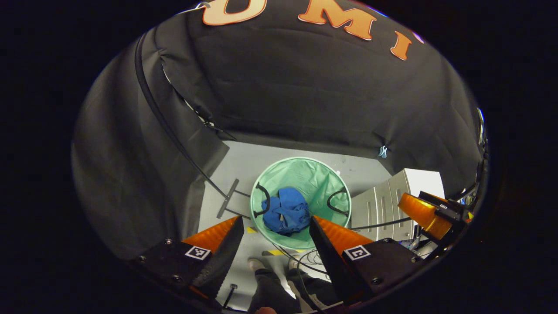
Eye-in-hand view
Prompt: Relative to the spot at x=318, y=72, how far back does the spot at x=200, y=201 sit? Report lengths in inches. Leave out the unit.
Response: 9.1

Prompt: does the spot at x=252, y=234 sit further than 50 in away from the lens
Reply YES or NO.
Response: NO

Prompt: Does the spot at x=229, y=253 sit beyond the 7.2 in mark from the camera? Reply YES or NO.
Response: NO

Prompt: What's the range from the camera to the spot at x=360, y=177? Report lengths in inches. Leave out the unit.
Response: 40.2

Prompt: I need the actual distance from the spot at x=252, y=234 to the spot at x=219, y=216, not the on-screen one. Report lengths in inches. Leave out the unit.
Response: 9.7

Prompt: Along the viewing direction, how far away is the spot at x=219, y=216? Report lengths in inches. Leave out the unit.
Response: 28.9

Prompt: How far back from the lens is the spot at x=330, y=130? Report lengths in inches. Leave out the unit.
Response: 35.3

